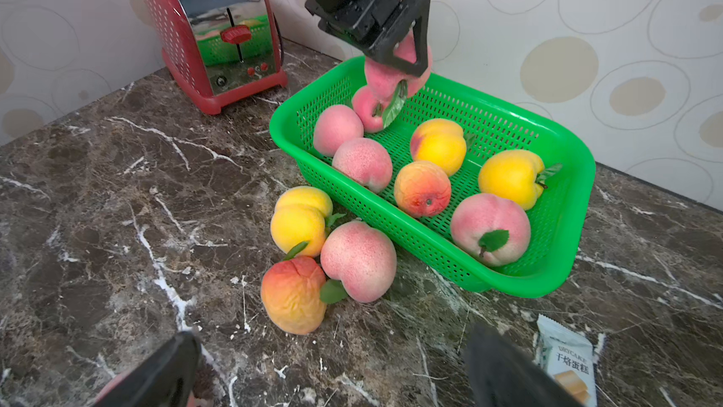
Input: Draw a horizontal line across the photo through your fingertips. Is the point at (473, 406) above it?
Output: no
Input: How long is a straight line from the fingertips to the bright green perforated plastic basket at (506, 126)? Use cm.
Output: 42.2 centimetres
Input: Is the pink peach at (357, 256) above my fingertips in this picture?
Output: yes
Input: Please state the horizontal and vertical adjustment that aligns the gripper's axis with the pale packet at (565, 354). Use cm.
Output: 23.3 centimetres right; 18.8 centimetres down
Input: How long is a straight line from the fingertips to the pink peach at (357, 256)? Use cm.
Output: 19.5 centimetres
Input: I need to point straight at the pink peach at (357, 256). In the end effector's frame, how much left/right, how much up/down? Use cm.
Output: 2.1 centimetres right; 10.4 centimetres down
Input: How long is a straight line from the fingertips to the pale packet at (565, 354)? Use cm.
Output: 32.4 centimetres
